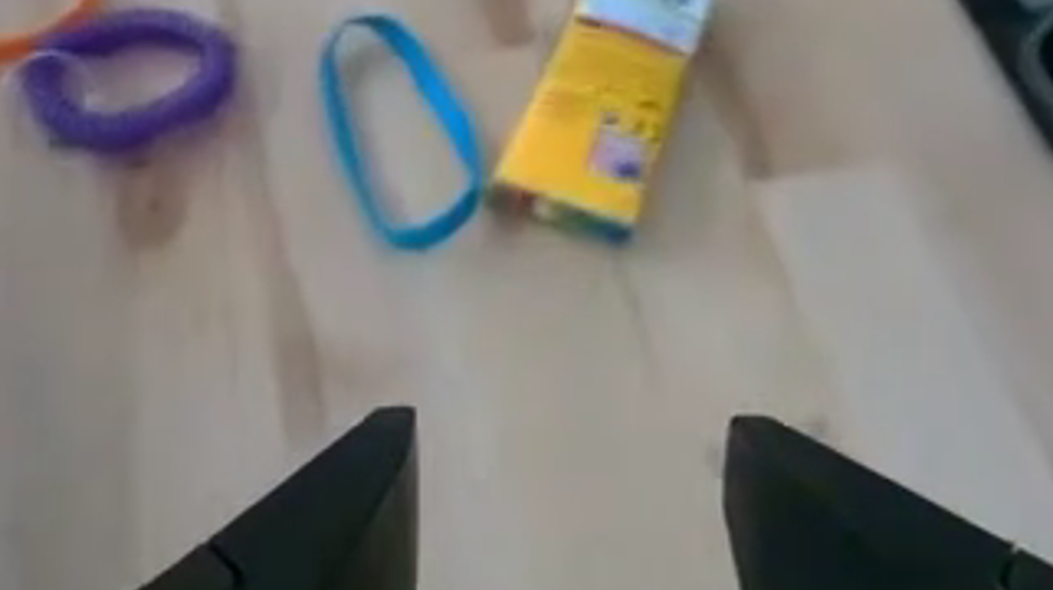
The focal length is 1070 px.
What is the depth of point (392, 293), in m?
0.258
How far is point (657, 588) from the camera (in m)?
0.227
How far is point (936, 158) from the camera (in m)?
0.298
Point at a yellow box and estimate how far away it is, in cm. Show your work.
Pixel: (588, 139)
Edges: (545, 75), (670, 117)
Span in pixels = sqrt((670 - 545)^2 + (117 - 75)^2) = 132 px
Physical span ≈ 3.5 cm
Distance from the camera = focal length * physical span / span in pixels = 1070 * 3.5 / 132 = 28.4 cm
